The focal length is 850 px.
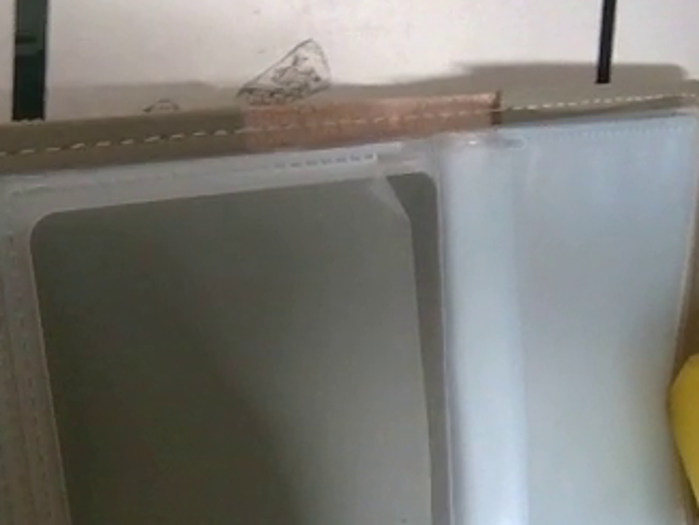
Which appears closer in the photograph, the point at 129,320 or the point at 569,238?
the point at 129,320

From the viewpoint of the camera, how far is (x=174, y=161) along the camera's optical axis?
0.319ft

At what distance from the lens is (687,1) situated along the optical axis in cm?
16.8

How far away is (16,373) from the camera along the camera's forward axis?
0.086 m

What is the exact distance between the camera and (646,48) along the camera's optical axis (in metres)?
0.162

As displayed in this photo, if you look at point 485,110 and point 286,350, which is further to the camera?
point 485,110

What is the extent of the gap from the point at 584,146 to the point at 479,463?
53mm

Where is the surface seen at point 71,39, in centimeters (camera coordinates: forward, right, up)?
(9.8, -3.2, 2.6)

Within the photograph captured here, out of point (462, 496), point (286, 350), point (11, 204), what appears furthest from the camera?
point (462, 496)

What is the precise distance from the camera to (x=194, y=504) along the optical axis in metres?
0.099

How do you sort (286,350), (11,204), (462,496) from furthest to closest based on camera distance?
(462,496), (286,350), (11,204)

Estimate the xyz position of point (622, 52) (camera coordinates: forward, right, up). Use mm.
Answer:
(158, 48, 37)

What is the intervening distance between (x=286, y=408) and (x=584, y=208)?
0.063 meters

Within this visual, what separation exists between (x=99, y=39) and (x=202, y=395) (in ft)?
0.143

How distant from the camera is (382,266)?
0.377ft

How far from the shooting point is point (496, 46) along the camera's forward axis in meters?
0.139

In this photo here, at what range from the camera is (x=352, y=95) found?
12.3 centimetres

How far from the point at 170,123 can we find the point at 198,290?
20 millimetres

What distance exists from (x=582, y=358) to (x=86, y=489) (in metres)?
0.085

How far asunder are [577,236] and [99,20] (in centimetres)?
8.0

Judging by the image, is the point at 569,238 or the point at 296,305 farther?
the point at 569,238

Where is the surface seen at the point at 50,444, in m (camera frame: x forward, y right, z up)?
(0.089, -0.032, -0.020)

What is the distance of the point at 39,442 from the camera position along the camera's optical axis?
0.088 m
